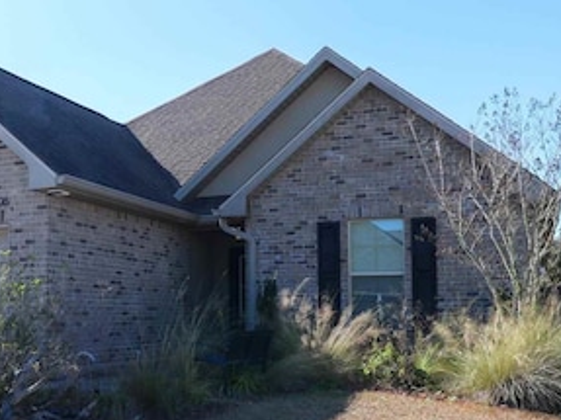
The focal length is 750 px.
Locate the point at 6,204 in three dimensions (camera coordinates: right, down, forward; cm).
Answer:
(-409, -10, 1080)

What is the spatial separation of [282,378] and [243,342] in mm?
705

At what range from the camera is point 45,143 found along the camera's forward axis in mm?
11488

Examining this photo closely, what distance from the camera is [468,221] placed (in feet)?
40.3

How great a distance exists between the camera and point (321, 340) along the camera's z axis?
10766mm

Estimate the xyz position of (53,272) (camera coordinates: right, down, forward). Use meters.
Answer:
(-3.31, 0.91, 10.57)

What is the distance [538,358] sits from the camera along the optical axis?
9.02 meters

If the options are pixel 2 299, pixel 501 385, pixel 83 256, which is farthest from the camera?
pixel 83 256

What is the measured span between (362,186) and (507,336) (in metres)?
4.20

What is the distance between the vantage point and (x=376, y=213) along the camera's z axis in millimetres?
12844

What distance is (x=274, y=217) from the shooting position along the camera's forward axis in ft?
43.5

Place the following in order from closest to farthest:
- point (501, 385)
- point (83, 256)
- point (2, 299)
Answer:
point (2, 299)
point (501, 385)
point (83, 256)

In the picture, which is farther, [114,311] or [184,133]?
[184,133]

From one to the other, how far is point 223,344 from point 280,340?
1109 millimetres

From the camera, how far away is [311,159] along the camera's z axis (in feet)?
43.5

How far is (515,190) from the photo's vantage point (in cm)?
1204

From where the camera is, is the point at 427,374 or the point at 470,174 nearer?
the point at 427,374

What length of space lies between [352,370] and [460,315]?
2.22 metres

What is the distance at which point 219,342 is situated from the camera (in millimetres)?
10337

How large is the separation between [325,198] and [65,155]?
4.45 metres

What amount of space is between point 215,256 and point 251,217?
3.11 m

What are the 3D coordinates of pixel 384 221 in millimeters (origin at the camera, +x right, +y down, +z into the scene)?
(1702, 214, 12934)

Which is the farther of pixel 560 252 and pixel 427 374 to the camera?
pixel 560 252
